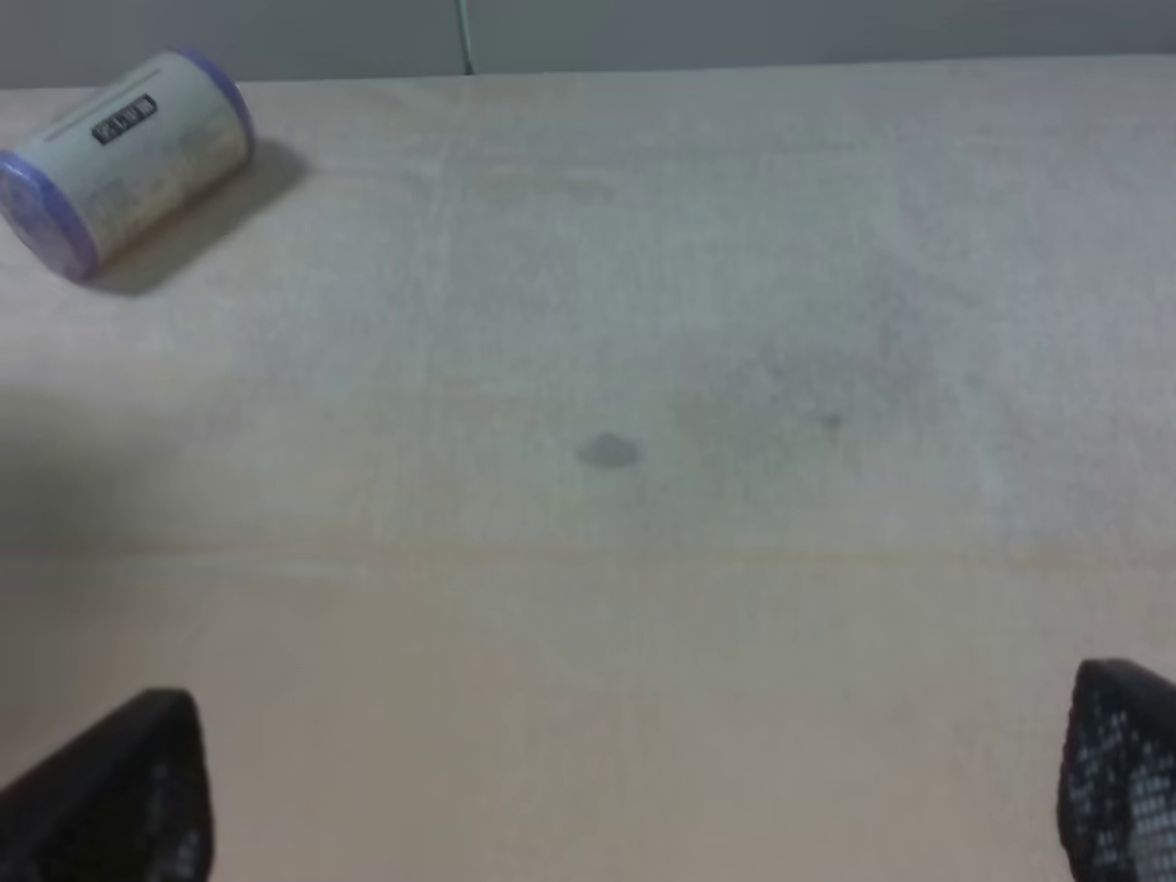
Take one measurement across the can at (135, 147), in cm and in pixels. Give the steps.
True span ≈ 12.7 cm
Opposite edges: (17, 234), (228, 80)
Span in the image = √((228 - 17)² + (234 - 80)²) = 261 px
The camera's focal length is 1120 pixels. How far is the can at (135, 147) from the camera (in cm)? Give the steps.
Distance = focal length × true span / span in the image = 1120 × 12.7 / 261 = 54.5 cm
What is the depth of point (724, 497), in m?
0.46
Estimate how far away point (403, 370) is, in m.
0.51
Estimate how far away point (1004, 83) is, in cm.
65.4
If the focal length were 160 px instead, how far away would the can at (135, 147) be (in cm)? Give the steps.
Distance = focal length × true span / span in the image = 160 × 12.7 / 261 = 7.8 cm
